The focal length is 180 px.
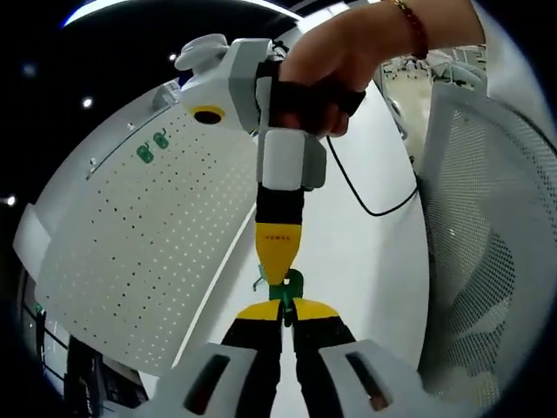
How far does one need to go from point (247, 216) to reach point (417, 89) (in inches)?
148.99

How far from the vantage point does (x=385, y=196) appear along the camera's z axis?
29.0 centimetres

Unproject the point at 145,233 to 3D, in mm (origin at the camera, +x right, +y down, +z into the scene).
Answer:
(-275, 41, 292)

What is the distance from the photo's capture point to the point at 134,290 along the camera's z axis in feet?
0.819

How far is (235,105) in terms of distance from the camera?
0.358 feet

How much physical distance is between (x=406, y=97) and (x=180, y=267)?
353.9 cm

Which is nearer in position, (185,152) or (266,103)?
(266,103)

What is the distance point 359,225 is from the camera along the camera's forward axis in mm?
285

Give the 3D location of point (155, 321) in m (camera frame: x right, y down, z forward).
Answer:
(-0.268, 0.227, 0.266)

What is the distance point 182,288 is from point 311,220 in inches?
12.40

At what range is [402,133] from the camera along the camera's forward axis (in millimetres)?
781

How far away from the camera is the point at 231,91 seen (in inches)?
3.67

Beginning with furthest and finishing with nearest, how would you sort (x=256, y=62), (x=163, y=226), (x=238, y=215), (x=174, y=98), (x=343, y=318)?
(x=174, y=98)
(x=238, y=215)
(x=163, y=226)
(x=343, y=318)
(x=256, y=62)

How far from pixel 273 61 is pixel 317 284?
273mm

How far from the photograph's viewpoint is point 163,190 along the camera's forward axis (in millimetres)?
331

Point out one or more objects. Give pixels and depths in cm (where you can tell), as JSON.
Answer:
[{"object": "tall white perforated pegboard panel", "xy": [148, 261], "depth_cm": 28.7}, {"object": "small green hook assembly", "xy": [284, 287]}]

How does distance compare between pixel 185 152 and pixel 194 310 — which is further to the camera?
pixel 185 152

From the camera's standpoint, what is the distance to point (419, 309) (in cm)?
14.7
